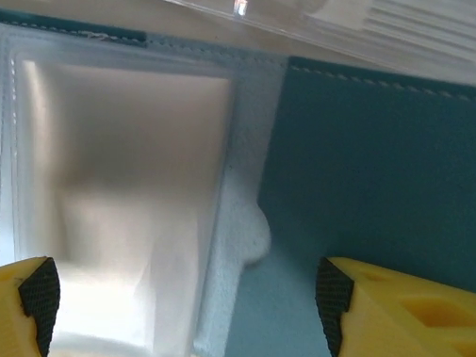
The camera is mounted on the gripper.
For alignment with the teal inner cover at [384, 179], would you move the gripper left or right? right
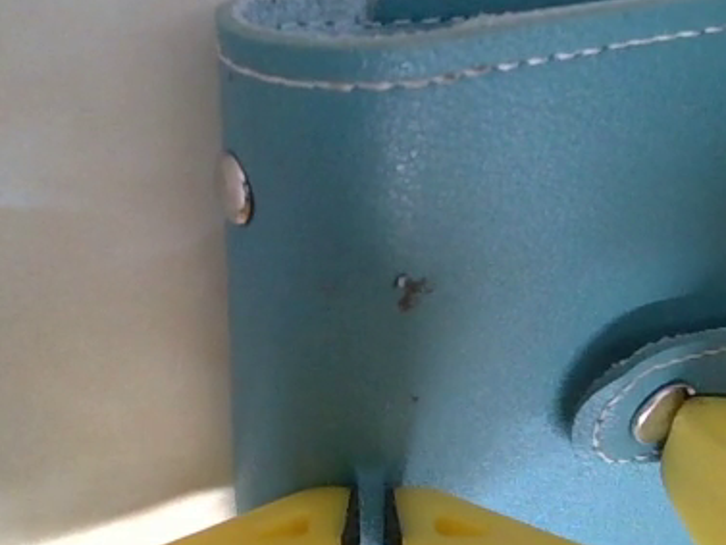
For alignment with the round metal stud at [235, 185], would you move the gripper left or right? left
